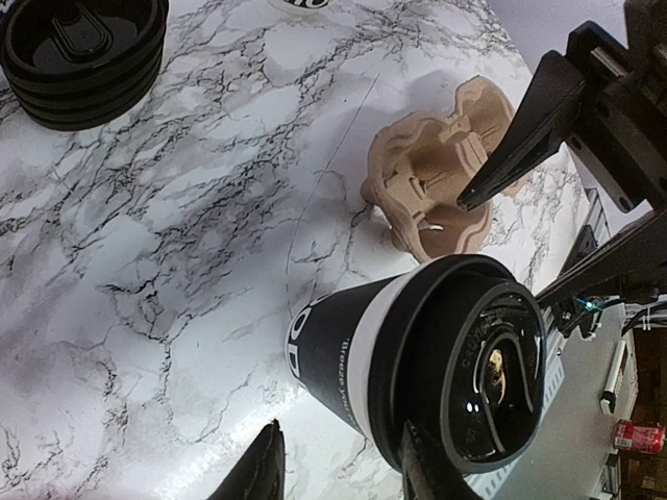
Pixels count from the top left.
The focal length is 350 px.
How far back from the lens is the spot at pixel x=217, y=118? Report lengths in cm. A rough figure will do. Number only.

20

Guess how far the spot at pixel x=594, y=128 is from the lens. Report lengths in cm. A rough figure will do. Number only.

13

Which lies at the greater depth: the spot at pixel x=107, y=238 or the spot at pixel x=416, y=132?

spot at pixel x=416, y=132

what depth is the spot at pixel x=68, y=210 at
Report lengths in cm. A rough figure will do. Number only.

15

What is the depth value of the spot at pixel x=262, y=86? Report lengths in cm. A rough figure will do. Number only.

21

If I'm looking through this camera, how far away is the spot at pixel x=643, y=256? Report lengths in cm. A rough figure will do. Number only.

10

